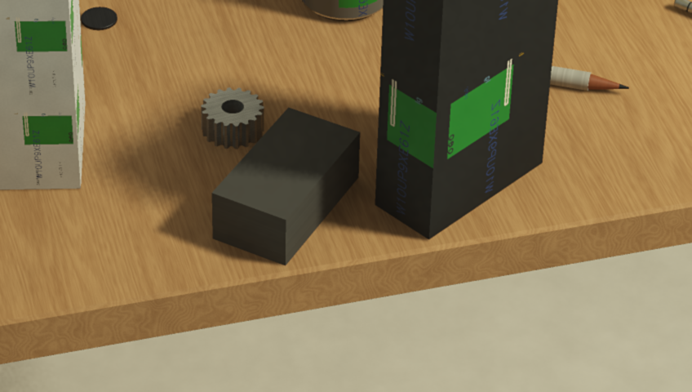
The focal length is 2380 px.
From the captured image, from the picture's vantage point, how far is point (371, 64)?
1.348 meters

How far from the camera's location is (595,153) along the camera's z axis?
1292 millimetres

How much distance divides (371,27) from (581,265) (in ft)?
3.867

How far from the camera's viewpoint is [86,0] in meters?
1.389

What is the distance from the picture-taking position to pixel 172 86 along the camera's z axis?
4.360 ft

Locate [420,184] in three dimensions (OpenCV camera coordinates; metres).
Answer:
(0.038, -0.006, 1.216)

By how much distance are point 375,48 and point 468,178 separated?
6.09 inches

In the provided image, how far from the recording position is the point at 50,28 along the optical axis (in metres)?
1.190

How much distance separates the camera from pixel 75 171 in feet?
4.103

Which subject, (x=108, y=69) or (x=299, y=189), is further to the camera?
(x=108, y=69)

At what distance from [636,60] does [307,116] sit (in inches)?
8.39

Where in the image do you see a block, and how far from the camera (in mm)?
[286, 185], 1216 mm

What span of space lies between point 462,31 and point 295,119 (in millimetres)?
135

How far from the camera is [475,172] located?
4.052 ft

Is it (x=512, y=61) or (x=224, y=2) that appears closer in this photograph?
(x=512, y=61)

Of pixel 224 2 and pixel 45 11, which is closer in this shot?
pixel 45 11

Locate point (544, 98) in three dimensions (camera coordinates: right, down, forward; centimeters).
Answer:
(10.5, -5.1, 125.1)

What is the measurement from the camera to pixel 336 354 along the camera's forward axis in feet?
7.894
